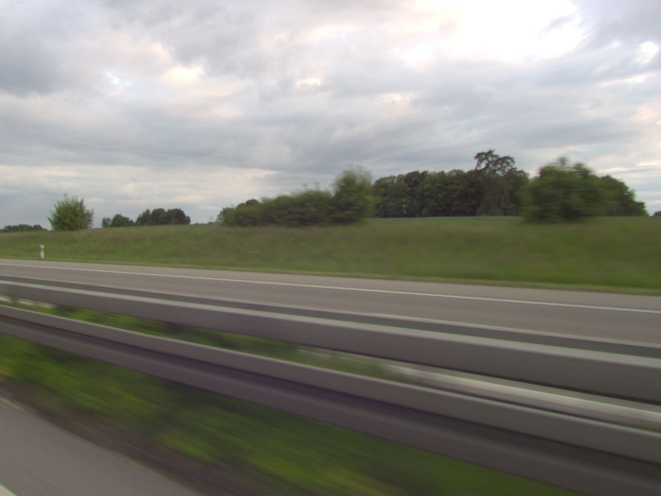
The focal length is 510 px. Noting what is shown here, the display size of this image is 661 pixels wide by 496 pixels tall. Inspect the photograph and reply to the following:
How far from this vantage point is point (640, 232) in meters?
23.6

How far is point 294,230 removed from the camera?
33751 mm

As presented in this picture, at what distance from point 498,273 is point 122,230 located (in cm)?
3697

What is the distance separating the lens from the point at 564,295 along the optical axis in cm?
1497

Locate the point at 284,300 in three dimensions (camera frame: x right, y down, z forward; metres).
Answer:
(-1.28, 1.38, 13.95)

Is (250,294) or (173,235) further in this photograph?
(173,235)

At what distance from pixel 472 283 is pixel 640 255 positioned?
694 centimetres

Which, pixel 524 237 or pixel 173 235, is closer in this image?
pixel 524 237

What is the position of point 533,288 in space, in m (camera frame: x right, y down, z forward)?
(6.09, 1.19, 16.65)

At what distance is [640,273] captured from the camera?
17374mm

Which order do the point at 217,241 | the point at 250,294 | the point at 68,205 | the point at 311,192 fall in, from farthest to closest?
the point at 68,205
the point at 311,192
the point at 217,241
the point at 250,294

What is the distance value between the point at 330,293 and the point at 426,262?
25.4ft

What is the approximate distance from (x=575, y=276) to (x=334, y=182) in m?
20.3

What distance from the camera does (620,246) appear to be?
71.4 feet

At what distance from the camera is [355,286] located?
17.3 meters

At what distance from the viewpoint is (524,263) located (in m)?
21.3

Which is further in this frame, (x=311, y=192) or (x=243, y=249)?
(x=311, y=192)

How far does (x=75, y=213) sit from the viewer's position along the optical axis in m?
54.3

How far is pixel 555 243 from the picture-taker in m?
23.2

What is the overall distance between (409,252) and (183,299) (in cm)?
1438

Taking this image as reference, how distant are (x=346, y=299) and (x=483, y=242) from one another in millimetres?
13027

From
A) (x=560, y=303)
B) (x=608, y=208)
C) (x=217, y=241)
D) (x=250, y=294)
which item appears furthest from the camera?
(x=217, y=241)

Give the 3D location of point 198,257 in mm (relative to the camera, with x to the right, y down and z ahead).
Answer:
(-8143, 564, 30886)
